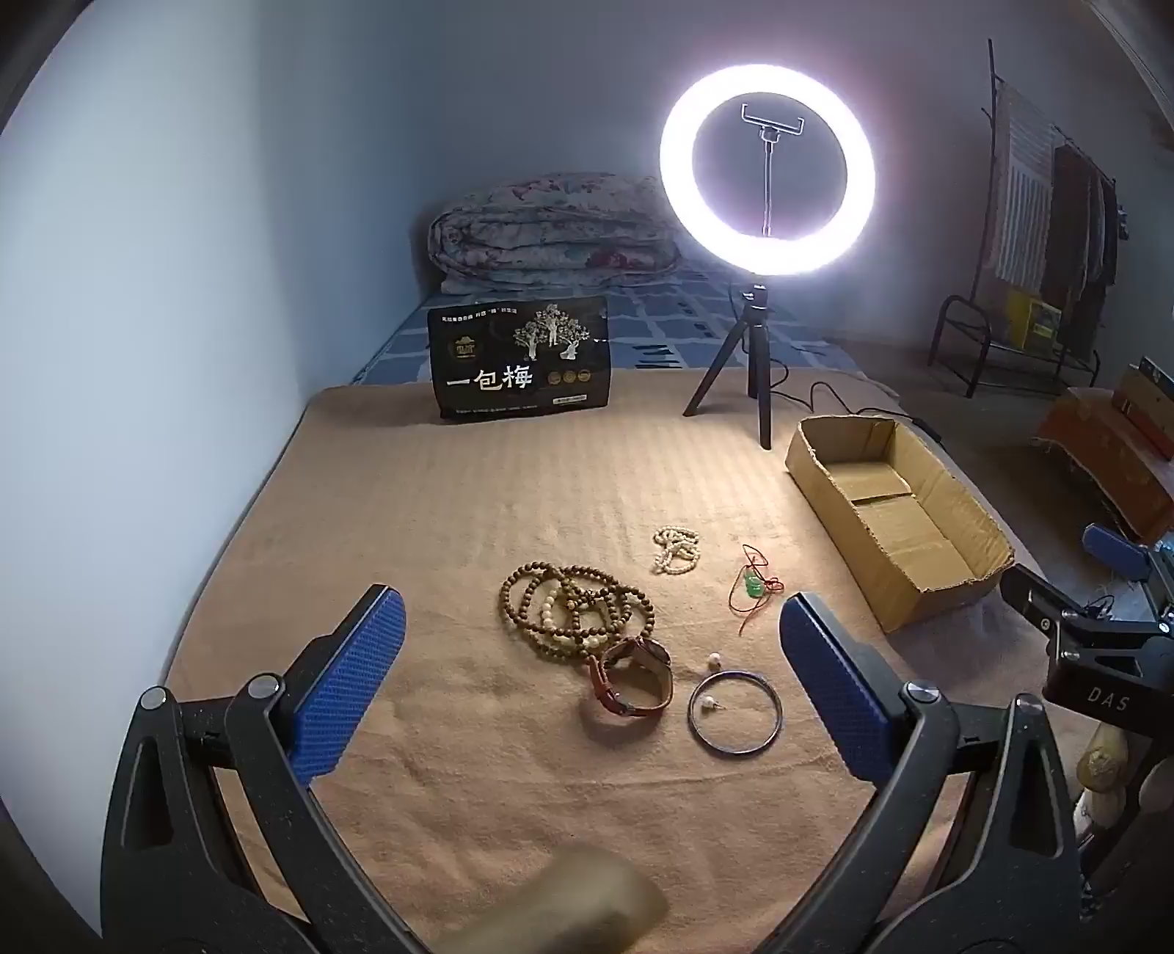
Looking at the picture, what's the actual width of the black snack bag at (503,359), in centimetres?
It measures about 15.1 centimetres.

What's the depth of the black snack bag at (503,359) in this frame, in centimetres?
56.6 centimetres, roughly.

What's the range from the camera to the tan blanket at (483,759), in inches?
Maybe 9.9 inches.

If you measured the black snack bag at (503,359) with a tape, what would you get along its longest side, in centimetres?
It's 23.5 centimetres long.

